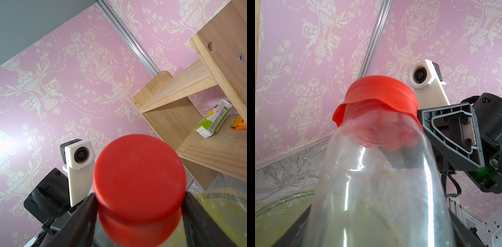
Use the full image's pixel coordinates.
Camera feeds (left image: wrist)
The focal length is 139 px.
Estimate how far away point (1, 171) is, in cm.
55.0
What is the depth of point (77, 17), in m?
0.661
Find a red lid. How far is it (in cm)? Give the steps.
Location: (139, 177)
Edge pixels: (93, 190), (185, 190)
Size in the image = 185 - 93 = 92 px
Real size ≈ 5.3 cm
Depth = focal length · real size / size in the image = 139 · 5.3 / 92 = 8.0 cm
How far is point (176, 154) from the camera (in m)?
0.094
